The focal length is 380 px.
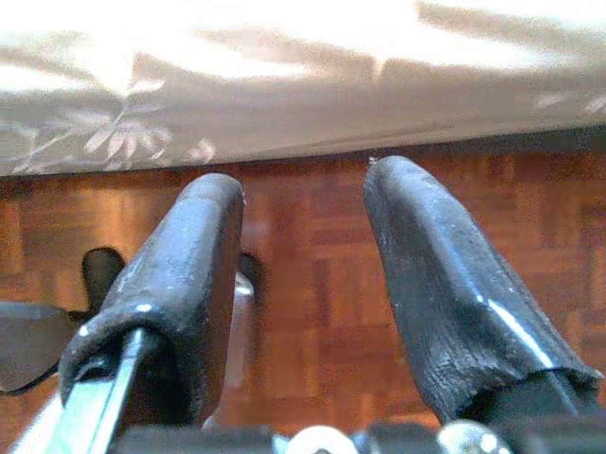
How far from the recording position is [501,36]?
294 millimetres

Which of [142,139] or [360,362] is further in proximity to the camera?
[360,362]

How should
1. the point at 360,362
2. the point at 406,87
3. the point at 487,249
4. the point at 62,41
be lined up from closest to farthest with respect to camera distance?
the point at 487,249 → the point at 62,41 → the point at 406,87 → the point at 360,362

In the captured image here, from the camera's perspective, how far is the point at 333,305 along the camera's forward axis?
2.335ft

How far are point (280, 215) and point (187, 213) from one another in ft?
2.029

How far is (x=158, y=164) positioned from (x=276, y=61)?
0.220 m

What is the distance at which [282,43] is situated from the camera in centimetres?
28.1

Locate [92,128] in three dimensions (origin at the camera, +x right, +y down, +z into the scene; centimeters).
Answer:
(-19.3, -8.7, 33.8)

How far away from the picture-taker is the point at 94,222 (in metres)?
0.657

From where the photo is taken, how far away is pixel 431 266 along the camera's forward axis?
0.211 feet

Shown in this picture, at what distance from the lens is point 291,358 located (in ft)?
2.342

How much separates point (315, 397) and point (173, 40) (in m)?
0.658

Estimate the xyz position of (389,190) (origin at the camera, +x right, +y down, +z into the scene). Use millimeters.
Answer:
(18, -7, 83)

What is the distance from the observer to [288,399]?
2.362ft

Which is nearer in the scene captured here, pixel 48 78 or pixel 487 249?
pixel 487 249

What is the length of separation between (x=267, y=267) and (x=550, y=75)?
1.661 ft

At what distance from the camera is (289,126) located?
37.3cm

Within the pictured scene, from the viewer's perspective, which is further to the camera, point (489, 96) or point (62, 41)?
point (489, 96)

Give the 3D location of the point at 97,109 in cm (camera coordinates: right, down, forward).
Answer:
(-17.3, -9.5, 30.9)

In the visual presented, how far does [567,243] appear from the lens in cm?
75.8

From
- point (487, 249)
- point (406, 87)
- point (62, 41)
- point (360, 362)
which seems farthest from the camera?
point (360, 362)

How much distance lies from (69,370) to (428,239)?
0.063 meters

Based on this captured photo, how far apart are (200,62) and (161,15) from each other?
3.9 cm
